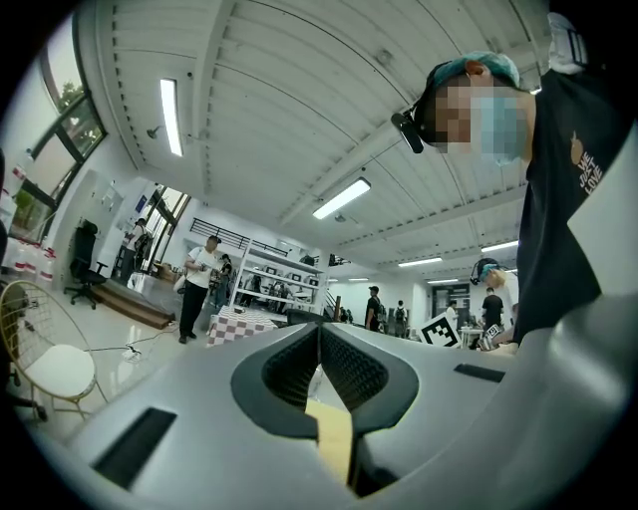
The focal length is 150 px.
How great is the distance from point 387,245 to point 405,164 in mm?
2759

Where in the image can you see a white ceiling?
(298, 109)

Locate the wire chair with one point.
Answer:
(51, 364)

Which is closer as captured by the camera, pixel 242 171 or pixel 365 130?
pixel 365 130

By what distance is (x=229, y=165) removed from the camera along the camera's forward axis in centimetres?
229.2

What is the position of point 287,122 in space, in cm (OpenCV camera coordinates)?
(-41.5, -163.0, 149.9)

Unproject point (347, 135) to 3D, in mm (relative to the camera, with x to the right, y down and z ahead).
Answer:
(328, -1461, 1586)

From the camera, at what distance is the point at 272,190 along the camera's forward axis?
2876 millimetres

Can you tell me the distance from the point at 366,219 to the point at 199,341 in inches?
162.57

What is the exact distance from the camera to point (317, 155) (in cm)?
196.2

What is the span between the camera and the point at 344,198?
2.182 m

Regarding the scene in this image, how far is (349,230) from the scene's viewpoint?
3954mm

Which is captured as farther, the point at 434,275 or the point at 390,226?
the point at 434,275

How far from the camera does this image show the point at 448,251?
3774 mm

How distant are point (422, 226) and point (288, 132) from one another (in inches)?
117.33

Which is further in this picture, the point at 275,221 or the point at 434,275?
the point at 434,275

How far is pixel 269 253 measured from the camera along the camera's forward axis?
10.170 feet

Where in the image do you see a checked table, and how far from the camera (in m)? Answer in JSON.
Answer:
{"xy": [240, 324], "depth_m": 1.315}

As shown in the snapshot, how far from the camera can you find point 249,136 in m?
1.725

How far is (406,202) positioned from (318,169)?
5.531 feet
